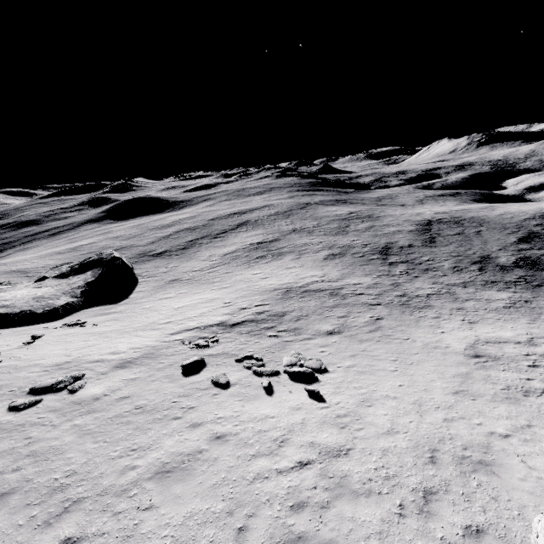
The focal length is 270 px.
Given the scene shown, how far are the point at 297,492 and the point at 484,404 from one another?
8.73 meters

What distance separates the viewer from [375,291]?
1032 inches

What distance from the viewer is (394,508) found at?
22.1 ft

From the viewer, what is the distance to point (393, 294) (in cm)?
2552

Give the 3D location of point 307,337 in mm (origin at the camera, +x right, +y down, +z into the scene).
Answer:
(2334, 4359, 18000)

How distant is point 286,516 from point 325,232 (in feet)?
164

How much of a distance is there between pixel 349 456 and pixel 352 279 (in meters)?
23.4

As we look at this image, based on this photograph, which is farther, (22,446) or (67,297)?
(67,297)

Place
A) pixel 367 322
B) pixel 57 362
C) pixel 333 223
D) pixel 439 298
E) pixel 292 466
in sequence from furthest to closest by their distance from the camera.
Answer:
pixel 333 223 → pixel 439 298 → pixel 367 322 → pixel 57 362 → pixel 292 466

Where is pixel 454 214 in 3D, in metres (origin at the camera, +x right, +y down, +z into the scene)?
(36.93, -11.62, 55.09)

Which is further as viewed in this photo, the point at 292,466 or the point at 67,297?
the point at 67,297

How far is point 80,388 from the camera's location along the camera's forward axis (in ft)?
41.4

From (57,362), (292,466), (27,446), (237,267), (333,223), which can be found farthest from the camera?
(333,223)

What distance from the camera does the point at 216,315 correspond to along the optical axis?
2298 cm

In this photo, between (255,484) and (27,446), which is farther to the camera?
(27,446)

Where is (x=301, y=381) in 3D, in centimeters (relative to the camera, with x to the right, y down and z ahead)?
(139, 517, 1287)

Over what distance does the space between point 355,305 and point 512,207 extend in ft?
184

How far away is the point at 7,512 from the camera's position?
6.96 m

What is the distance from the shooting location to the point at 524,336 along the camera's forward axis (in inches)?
703

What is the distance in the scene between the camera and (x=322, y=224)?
5947 centimetres

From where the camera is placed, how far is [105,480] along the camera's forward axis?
7.79 metres

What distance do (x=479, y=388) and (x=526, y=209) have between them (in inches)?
2328

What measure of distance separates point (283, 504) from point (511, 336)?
18.9m
